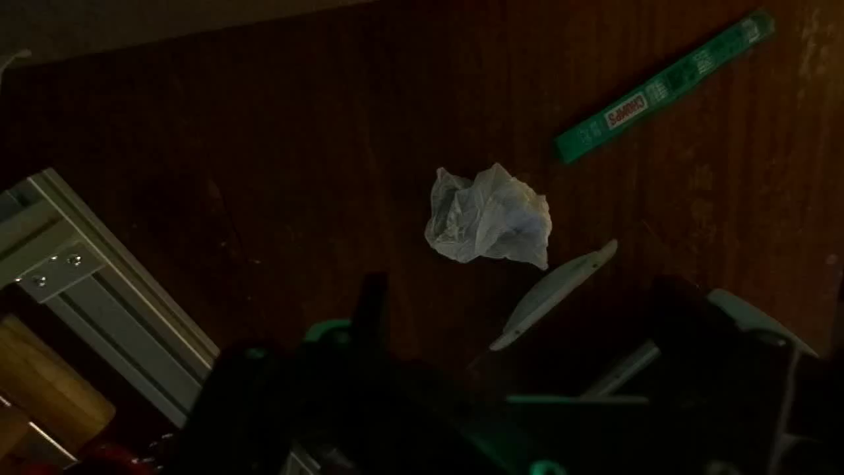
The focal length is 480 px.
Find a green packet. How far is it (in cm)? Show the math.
Location: (663, 88)
Endpoints: (656, 74), (674, 101)
Size in the image = √((674 − 656)² + (101 − 74)²) = 32 px
True size ≈ 3.5 cm
Distance from the camera = focal length × true size / size in the image = 480 × 3.5 / 32 = 52.5 cm
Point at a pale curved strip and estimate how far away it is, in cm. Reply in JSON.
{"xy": [554, 297], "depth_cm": 57.1}
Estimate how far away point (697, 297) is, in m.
0.14
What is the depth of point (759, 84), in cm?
54.4
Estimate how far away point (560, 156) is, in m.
0.54
